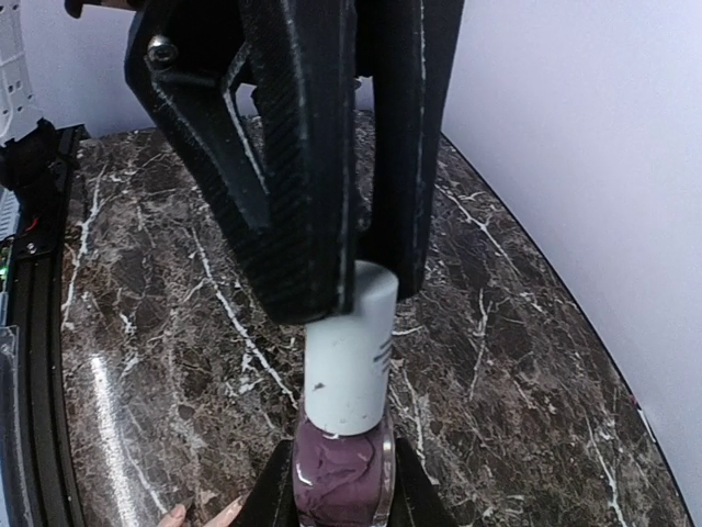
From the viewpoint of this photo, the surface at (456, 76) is 71 centimetres away.
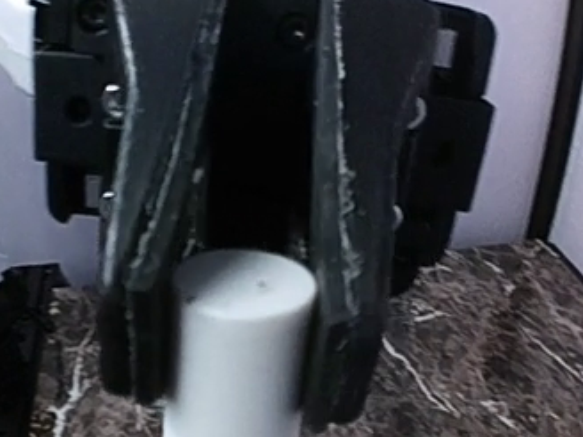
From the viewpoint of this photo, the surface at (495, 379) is 63 centimetres away.
